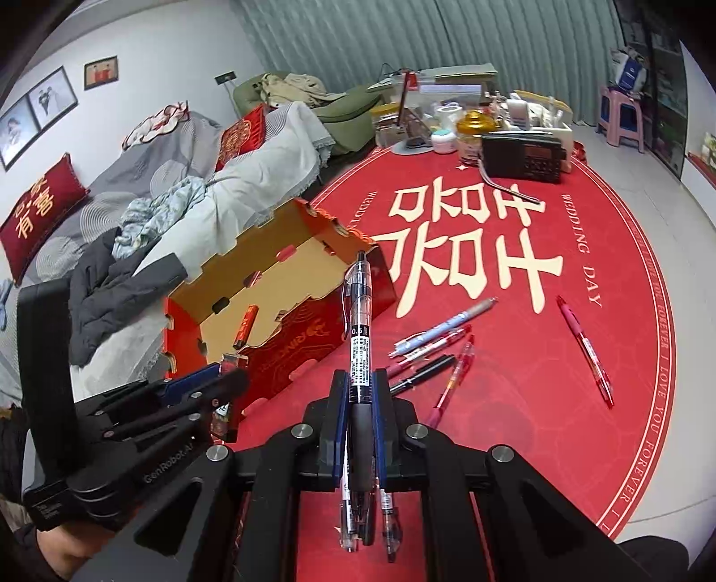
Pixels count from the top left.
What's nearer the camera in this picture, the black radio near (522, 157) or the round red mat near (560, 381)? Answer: Closer: the round red mat
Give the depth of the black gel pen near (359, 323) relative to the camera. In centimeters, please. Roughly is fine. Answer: That's 14 centimeters.
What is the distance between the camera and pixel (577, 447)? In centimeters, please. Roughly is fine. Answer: About 17 centimeters from the camera.
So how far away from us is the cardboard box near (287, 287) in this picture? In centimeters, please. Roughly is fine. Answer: It's 43 centimeters away.
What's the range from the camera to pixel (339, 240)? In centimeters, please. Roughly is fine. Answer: It's roughly 37 centimeters from the lens.
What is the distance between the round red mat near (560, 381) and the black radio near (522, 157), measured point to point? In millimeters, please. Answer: Around 401 millimeters, point to point.
